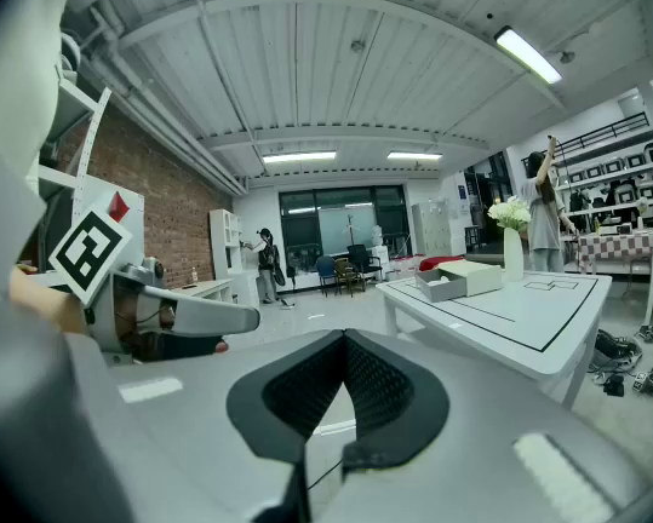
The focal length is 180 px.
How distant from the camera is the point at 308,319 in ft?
8.458

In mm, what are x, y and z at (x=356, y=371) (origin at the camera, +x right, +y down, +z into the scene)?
(15, 60, 93)

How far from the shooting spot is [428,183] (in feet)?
12.921

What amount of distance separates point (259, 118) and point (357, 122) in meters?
1.413

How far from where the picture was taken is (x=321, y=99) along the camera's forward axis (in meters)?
1.741

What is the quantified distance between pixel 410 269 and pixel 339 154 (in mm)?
2859

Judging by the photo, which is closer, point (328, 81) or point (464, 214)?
point (328, 81)

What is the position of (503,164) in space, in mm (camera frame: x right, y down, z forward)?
(4414, -2359, 2956)

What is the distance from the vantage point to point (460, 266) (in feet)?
1.967

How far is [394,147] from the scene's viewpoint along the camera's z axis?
2903mm

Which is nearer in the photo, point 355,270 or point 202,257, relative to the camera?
point 202,257

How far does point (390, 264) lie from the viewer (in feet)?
12.630

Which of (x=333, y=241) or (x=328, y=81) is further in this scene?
(x=333, y=241)

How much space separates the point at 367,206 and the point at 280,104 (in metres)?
2.938

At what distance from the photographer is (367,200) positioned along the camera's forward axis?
415.8 cm

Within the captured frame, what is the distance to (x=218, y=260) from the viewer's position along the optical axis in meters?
2.913

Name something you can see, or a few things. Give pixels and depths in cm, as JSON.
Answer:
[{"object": "shallow open grey box", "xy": [444, 286], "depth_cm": 49.9}]

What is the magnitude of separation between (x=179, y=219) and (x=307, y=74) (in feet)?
7.764
